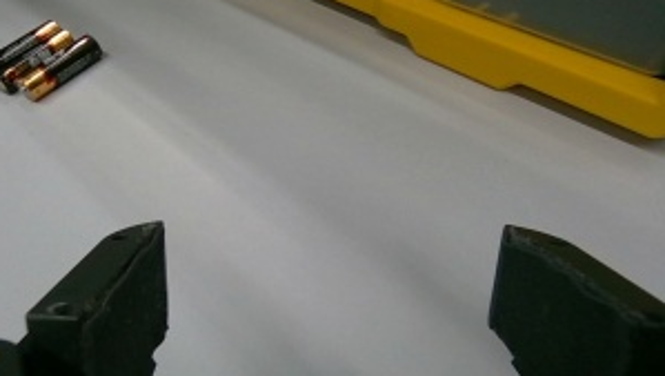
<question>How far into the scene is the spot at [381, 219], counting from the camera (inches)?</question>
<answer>Around 7.5 in</answer>
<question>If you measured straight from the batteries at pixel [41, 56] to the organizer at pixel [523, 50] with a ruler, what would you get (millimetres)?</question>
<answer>Around 250 mm</answer>
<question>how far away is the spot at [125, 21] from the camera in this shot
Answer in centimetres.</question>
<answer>Around 30.5 cm</answer>
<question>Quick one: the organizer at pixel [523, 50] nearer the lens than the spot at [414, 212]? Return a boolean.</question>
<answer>False</answer>
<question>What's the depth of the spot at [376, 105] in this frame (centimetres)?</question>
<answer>Around 23.9 cm</answer>
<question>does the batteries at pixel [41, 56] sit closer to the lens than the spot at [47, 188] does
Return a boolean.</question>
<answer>False</answer>
